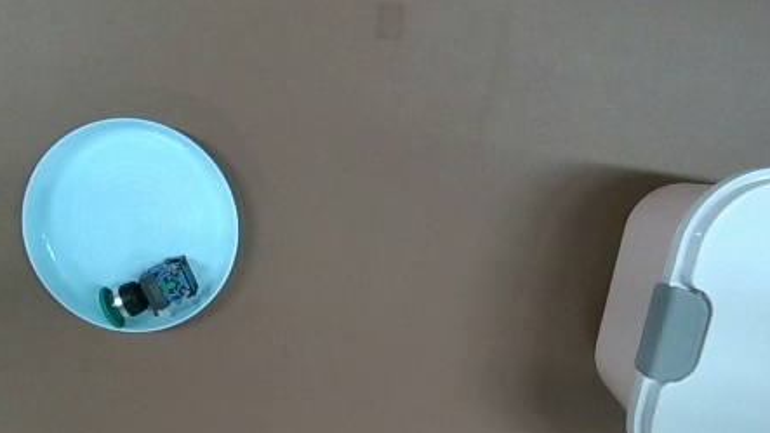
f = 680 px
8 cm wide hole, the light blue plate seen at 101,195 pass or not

No.

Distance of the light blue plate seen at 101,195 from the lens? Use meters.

0.581

